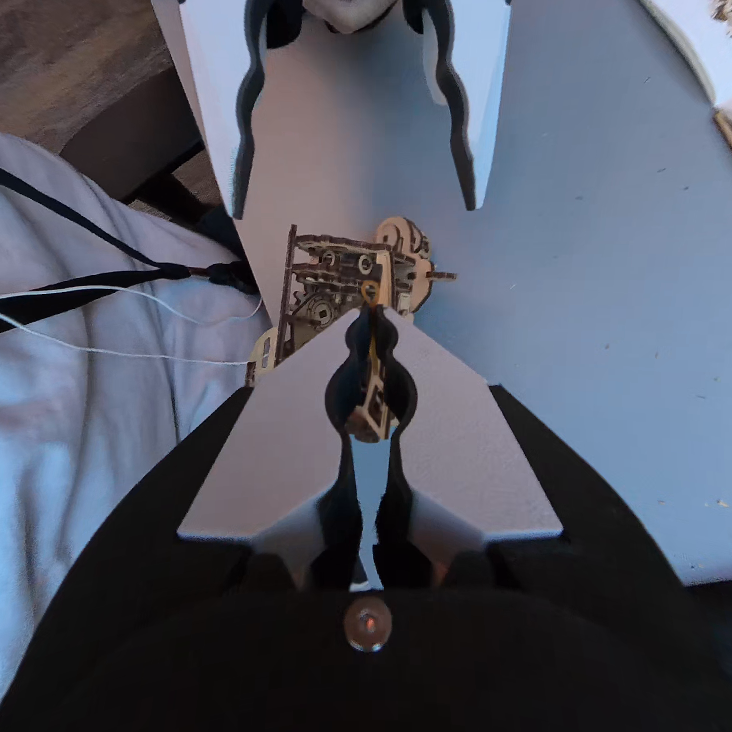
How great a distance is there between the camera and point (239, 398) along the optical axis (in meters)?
0.094

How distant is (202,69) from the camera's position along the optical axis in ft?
0.414

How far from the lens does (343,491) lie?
0.246 feet

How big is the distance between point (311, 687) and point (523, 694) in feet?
0.077

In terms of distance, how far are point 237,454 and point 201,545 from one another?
0.018 metres

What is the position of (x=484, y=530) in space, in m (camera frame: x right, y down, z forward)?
(0.019, 0.026, 0.066)

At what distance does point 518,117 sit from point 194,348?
0.811ft

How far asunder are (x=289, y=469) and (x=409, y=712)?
4.1 cm

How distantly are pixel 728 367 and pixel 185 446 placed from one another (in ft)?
0.747

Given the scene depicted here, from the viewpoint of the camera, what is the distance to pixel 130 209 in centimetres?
31.7

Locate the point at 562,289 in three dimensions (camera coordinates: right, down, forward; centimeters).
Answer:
(10.1, -4.0, 20.1)

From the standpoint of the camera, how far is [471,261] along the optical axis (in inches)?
8.42

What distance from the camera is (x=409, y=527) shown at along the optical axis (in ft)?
0.243

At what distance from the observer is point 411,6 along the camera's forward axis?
0.480 ft

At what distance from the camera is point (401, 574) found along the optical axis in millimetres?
227

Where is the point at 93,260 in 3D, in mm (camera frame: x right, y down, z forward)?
(-176, -69, 260)

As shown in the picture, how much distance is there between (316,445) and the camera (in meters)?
0.081

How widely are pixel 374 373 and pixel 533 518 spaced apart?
0.280 ft
